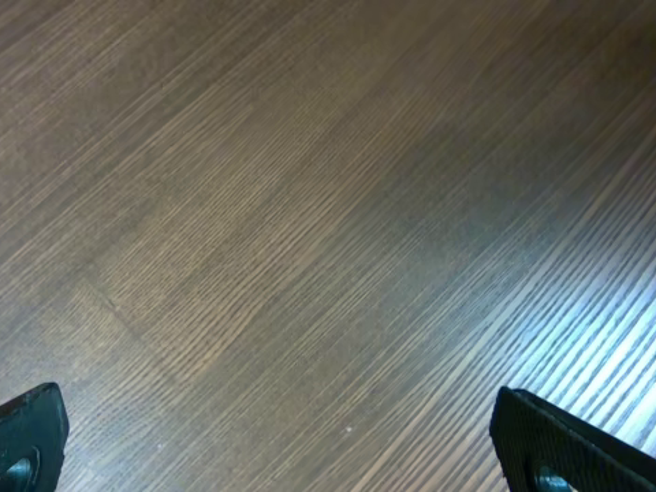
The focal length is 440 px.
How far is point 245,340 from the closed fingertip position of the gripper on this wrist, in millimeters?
202

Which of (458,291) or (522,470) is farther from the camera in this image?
(458,291)

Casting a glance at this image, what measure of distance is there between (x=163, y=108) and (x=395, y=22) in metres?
0.186

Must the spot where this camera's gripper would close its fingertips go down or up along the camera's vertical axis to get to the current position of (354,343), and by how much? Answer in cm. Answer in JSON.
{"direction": "down", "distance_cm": 3.0}

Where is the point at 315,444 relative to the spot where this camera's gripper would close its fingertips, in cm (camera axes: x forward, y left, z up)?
(19.0, 0.0, -9.3)

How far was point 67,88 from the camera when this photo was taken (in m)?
0.300

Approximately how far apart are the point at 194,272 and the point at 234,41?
17.3cm

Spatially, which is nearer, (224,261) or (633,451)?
(633,451)

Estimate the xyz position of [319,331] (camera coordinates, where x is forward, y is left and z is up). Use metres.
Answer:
(0.296, 0.006, -0.057)

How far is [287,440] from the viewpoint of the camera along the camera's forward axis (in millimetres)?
283

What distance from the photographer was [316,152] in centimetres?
31.6

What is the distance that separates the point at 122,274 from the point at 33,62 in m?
0.170

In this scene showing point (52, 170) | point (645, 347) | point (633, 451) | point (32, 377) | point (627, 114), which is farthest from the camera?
point (627, 114)

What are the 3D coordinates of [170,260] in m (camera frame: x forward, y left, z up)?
(0.291, 0.106, -0.010)

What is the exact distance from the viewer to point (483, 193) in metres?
0.327

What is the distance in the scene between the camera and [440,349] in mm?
305

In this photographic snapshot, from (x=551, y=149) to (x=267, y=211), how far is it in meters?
0.214

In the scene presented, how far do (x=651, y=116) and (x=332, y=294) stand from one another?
0.278 metres

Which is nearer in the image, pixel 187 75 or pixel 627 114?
pixel 187 75

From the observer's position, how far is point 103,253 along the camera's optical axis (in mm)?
286

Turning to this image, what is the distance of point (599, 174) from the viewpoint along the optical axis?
1.116ft

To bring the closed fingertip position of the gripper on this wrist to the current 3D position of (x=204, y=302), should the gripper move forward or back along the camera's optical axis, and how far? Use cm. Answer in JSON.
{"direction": "forward", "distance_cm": 19.5}

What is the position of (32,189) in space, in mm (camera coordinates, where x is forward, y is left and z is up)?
(286, 203, 39)

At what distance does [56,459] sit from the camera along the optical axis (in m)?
0.086

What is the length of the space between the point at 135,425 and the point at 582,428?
0.269 m

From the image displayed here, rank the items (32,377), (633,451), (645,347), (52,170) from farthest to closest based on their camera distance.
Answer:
(645,347) → (52,170) → (32,377) → (633,451)

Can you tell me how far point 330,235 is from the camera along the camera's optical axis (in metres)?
0.307
